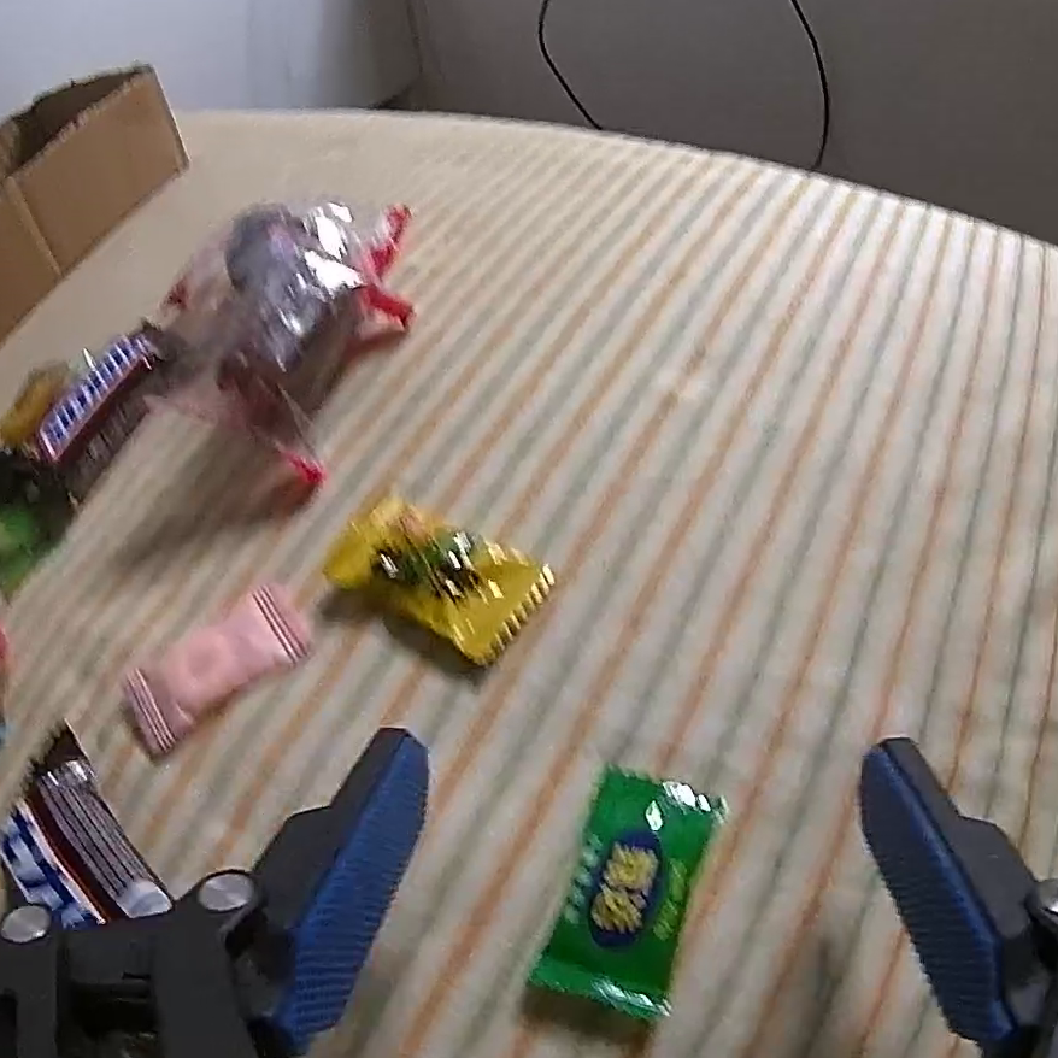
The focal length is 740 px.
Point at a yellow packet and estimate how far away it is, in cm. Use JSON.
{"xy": [433, 572], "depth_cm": 15.9}
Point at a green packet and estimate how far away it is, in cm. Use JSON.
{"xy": [646, 834], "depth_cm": 12.7}
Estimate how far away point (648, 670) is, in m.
0.152
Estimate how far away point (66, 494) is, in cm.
17.5
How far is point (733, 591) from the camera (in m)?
0.161
